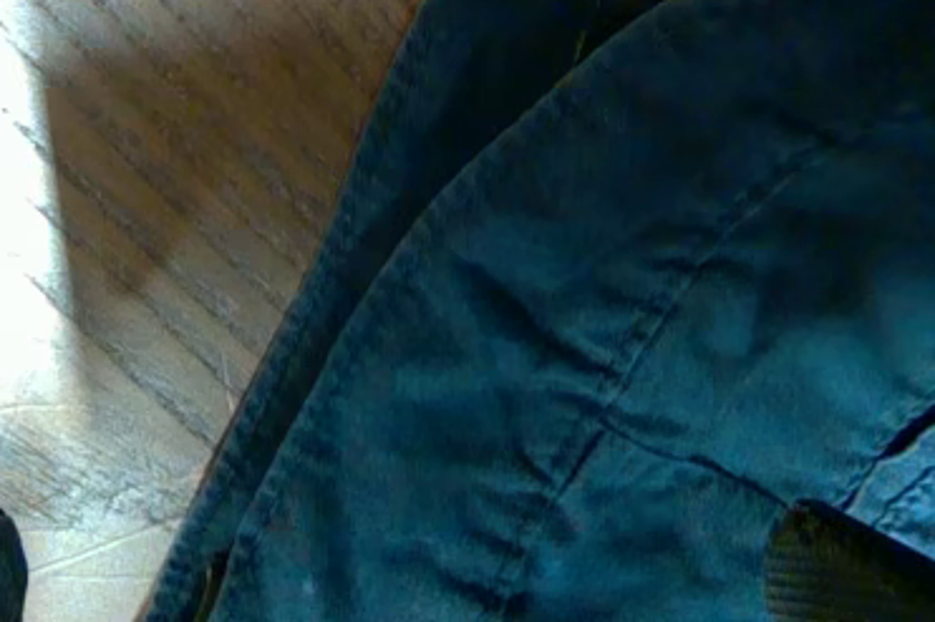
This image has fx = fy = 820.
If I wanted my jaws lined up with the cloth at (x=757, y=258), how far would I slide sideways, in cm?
right 6.1 centimetres
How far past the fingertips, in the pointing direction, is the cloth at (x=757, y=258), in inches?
around 2.1 inches
